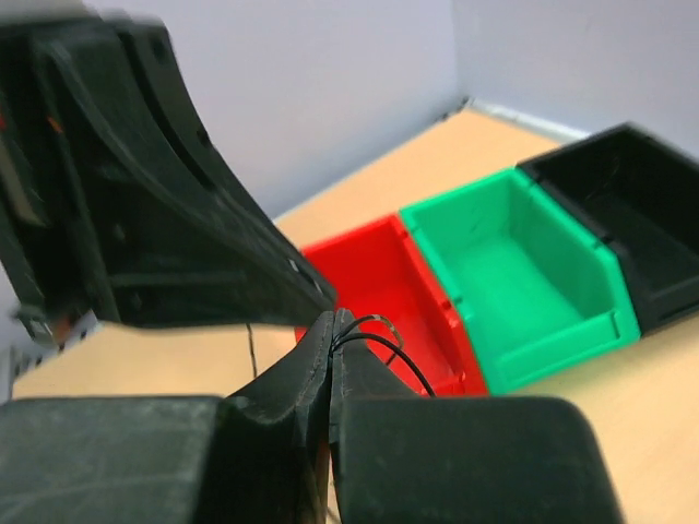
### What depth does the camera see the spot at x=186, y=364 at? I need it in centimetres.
45.1 cm, roughly.

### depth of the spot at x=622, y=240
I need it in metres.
I'd say 0.410 m.

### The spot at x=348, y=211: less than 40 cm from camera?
no

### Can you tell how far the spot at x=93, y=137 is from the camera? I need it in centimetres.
About 12.3 cm.

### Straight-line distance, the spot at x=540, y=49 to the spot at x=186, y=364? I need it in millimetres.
Just about 563 mm.

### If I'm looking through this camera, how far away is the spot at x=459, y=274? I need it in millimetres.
I'd say 432 mm.

